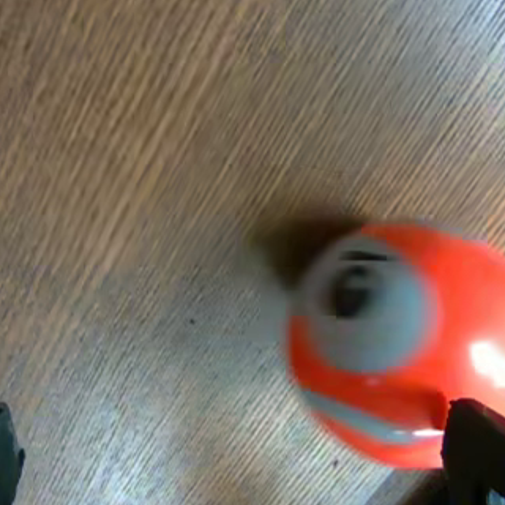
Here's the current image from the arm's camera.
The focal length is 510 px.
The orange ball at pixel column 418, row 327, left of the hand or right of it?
right
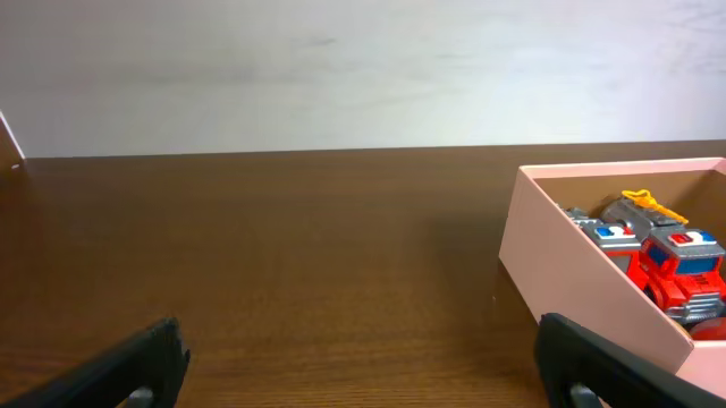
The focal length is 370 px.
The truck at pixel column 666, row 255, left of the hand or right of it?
right
